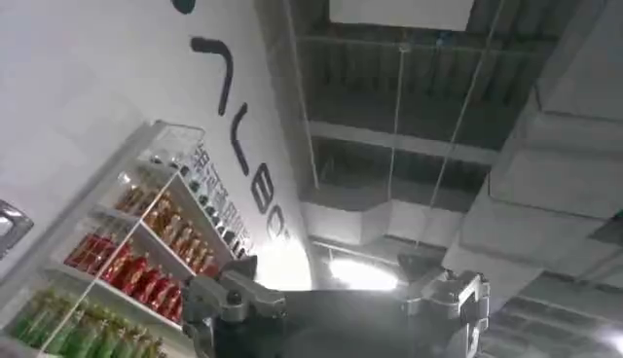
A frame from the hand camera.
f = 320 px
1. is point (507, 232) nearer to camera compared to point (37, 267)
True or false?
false
2. What's the distance to point (162, 138) from the camera position? Tell me briefly.
It's roughly 2.03 m from the lens.
3. Say the depth of point (27, 266). Tell me briefly.
Around 1.39 m.
4. How do point (262, 71) and point (309, 246) compare, which is closer to the camera? Tell me briefly.
That's point (262, 71).
5. Please report the distance between the lens and point (494, 252). Tell me briefly.
4.28 m, roughly.
6. Straight-line distance, point (37, 267) to point (507, 232)? Tell me briefly.
Around 4.31 m.
